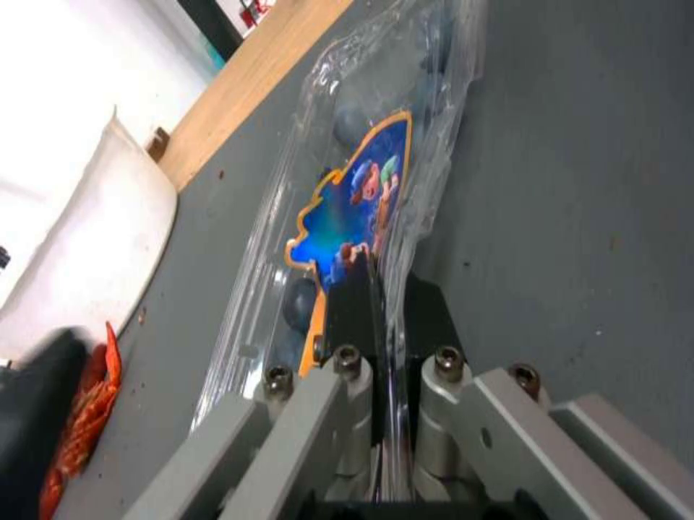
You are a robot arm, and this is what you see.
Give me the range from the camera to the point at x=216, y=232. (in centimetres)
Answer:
29.1 centimetres
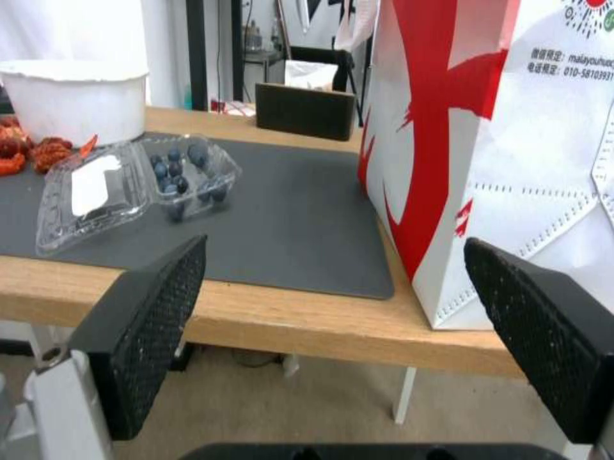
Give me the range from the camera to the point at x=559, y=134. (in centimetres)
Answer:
18.7 centimetres
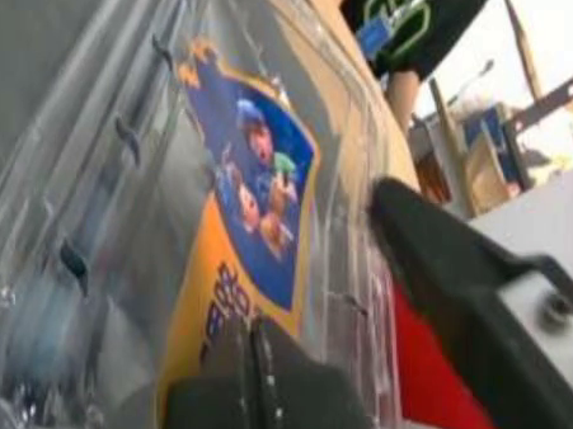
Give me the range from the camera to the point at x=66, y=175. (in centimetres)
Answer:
15.1 centimetres
